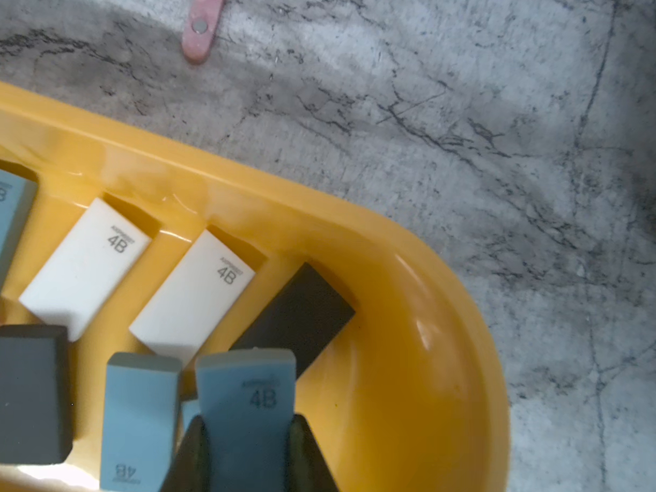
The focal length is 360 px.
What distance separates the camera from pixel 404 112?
168 mm

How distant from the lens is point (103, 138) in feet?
0.233

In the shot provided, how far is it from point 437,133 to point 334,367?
0.342 feet

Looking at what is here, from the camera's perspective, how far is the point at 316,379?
0.144m

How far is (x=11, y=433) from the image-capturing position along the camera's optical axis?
104 mm

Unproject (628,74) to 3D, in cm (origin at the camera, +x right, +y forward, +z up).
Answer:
(13.5, 20.0, 7.5)

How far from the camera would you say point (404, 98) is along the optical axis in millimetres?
168

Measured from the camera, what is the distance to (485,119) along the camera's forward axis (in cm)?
17.8

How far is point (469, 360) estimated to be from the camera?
0.313 ft

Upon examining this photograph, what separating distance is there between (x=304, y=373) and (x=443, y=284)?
0.074 metres

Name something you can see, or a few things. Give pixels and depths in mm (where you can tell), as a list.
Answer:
- dark eraser (296,311): 131 mm
- pink fork (207,5): 139 mm
- box (432,395)
- worktop (471,88): 177 mm

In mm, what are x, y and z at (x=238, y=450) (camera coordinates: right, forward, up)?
(-22, 85, -46)

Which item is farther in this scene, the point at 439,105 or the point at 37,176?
the point at 439,105

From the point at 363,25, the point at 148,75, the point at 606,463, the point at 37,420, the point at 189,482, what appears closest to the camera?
the point at 189,482

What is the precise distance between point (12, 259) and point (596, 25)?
0.895 ft

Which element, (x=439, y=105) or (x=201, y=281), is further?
(x=439, y=105)

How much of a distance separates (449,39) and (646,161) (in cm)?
10.4

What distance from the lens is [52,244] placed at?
4.64 inches
